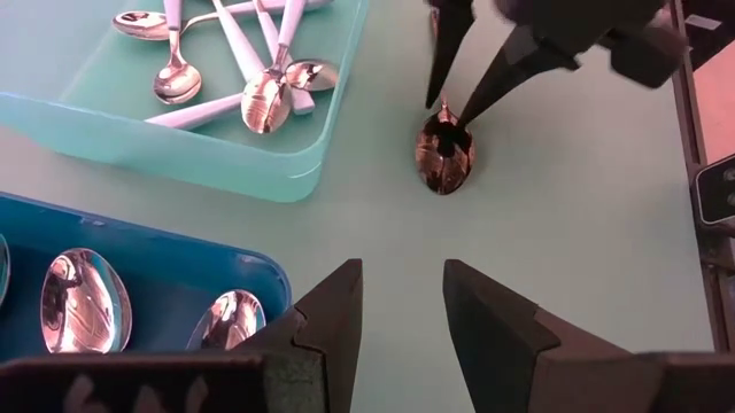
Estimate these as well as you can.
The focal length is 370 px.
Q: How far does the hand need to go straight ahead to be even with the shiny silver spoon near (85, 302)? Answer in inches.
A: About 1.8 inches
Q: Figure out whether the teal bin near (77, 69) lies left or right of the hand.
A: Left
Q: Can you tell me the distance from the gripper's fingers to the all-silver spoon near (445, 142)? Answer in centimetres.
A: About 14.8 centimetres
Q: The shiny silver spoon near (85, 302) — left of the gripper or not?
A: Yes
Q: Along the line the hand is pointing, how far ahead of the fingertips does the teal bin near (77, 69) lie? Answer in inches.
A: About 6.3 inches
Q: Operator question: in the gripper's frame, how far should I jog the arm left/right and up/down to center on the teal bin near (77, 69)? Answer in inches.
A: 8.0 inches left / 2.4 inches up
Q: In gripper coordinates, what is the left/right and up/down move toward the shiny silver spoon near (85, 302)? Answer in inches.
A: 5.5 inches left / 1.6 inches down
